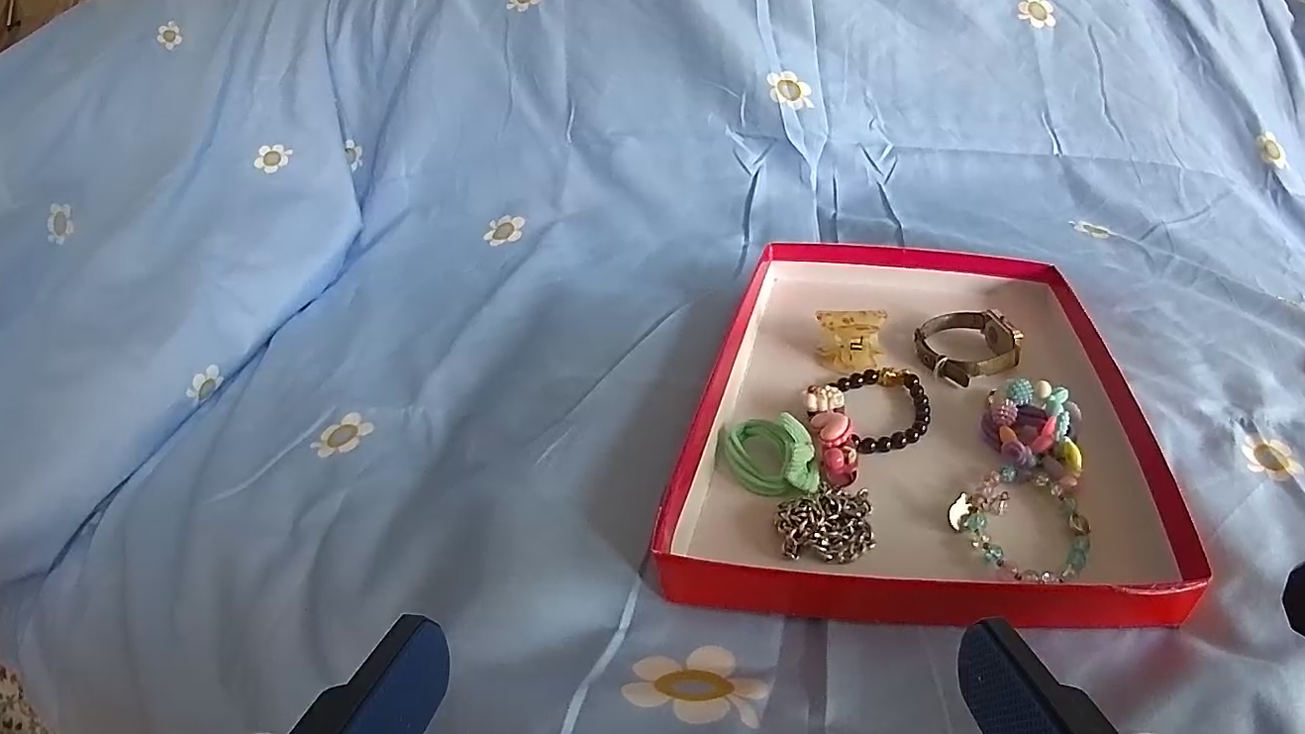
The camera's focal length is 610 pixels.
Which way should the watch slide to reach the farther side edge of the photo, left or right? -> left
Dragging the yellow hair clip to the left in the image: away from the centre or toward the centre? -> toward the centre
